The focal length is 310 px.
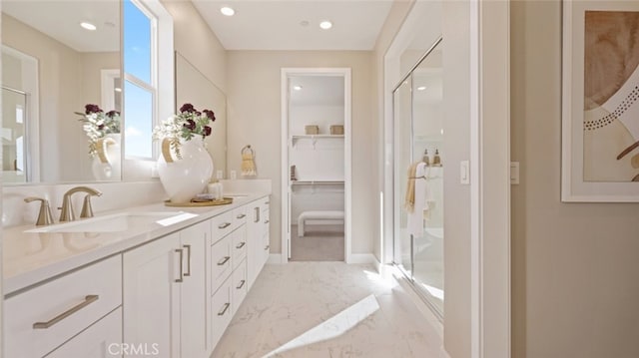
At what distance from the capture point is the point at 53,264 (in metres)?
0.73

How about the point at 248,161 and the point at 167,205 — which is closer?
the point at 167,205

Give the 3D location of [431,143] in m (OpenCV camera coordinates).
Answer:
(1.08, -0.34, 2.96)

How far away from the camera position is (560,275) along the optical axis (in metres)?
1.44

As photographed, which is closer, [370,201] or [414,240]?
[414,240]

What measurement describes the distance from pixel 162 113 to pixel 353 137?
2106 mm

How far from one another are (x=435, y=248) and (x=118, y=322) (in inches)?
101

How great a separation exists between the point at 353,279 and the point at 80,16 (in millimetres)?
2904

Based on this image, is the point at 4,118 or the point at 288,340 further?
the point at 288,340

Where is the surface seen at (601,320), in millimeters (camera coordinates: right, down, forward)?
(1318, 662, 1443)

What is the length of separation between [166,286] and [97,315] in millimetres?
357

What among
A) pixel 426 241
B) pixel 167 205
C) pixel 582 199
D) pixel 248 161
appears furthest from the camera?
pixel 248 161

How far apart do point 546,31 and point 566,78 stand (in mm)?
234

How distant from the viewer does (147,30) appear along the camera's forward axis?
88.7 inches

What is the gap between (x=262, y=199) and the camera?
10.3 feet

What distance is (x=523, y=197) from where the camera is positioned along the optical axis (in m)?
1.42

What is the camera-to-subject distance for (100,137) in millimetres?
1696

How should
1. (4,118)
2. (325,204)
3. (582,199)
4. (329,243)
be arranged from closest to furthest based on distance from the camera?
(4,118)
(582,199)
(329,243)
(325,204)

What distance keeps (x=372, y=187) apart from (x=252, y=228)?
158 centimetres

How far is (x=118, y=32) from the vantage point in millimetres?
1824

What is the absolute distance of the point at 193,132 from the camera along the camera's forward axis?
2.11 m

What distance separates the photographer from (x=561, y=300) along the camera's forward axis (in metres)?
1.44

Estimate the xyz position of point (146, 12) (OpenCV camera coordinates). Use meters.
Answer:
(-1.24, -1.20, 2.22)
